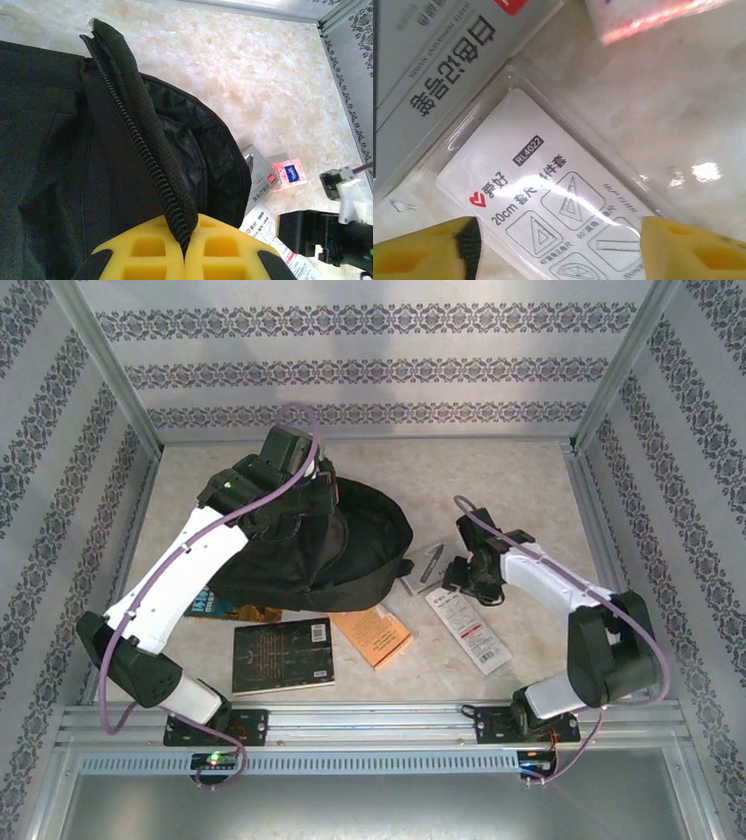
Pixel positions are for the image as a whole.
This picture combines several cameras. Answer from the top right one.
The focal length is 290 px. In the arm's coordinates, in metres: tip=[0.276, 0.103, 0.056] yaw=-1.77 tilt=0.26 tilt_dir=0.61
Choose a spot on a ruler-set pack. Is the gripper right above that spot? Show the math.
Ruler-set pack: at (544, 185)
Spot straight below the gripper: (578, 167)
Offset right in the image ~ -0.017 m
Offset up in the image ~ -0.011 m
Image right, in the arm's axes = (cos(yaw), sin(yaw)) = (cos(-1.77), sin(-1.77)) = (-0.198, -0.980)
Image up, in the arm's axes = (-sin(yaw), cos(yaw)) = (0.980, -0.198)
Move = offset right * image right + offset up * image up = -0.017 * (-0.198, -0.980) + (-0.011) * (0.980, -0.198) = (-0.007, 0.019) m
Goal = tip + move = (0.276, 0.103) + (-0.007, 0.019) = (0.269, 0.122) m
Length of the move = sqrt((-0.007)**2 + 0.019**2) = 0.02025 m
Lined up (within 0.02 m)? 0.02025 >= 0.02, so no
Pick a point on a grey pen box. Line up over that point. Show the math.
Grey pen box: at (422, 56)
Spot straight below the gripper: (578, 167)
Offset right in the image ~ -0.053 m
Offset up in the image ~ 0.056 m
Image right, in the arm's axes = (cos(yaw), sin(yaw)) = (cos(-1.77), sin(-1.77)) = (-0.198, -0.980)
Image up, in the arm's axes = (-sin(yaw), cos(yaw)) = (0.980, -0.198)
Move = offset right * image right + offset up * image up = -0.053 * (-0.198, -0.980) + 0.056 * (0.980, -0.198) = (0.065, 0.041) m
Goal = tip + move = (0.276, 0.103) + (0.065, 0.041) = (0.341, 0.144) m
Length of the move = sqrt(0.065**2 + 0.041**2) = 0.077 m
Lined up before moving (within 0.02 m)? 0.077 >= 0.02, so no
